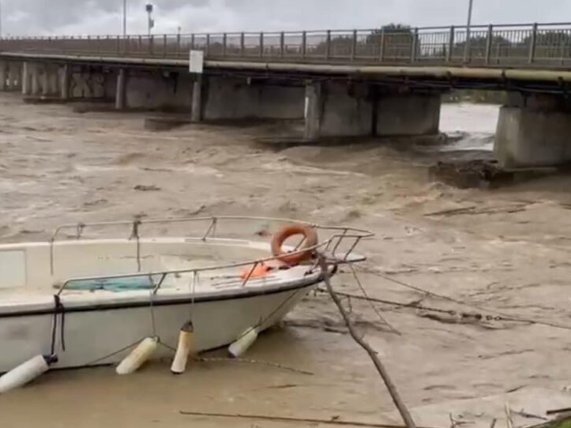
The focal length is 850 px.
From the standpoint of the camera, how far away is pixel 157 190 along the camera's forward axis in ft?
80.2

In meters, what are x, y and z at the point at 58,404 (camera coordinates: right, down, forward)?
(-2.47, 2.08, 9.21)

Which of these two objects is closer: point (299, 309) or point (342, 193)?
point (299, 309)

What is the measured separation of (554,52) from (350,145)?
1307 cm

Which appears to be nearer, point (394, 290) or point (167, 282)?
point (167, 282)

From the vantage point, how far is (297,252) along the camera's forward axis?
1130cm

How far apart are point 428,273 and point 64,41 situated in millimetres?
60031

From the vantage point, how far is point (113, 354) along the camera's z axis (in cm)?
1002

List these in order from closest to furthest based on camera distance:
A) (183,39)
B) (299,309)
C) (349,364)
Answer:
(349,364) < (299,309) < (183,39)

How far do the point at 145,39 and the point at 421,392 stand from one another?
46.7 metres

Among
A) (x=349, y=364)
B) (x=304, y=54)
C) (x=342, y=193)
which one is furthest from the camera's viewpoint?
(x=304, y=54)

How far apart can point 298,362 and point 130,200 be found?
13.0m

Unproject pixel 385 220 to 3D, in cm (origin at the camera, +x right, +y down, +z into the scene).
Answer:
(245, 16, 2067)

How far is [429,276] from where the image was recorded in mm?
14982

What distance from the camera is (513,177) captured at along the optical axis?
26532mm

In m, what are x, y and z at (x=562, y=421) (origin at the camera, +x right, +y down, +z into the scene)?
(2.66, 1.99, 8.09)

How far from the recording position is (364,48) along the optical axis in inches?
1322

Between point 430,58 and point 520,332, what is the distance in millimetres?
19149

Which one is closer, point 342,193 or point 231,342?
point 231,342

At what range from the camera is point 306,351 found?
1101 centimetres

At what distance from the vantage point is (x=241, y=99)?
4980 centimetres

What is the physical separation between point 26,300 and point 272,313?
311 cm

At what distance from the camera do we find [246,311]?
1068 centimetres
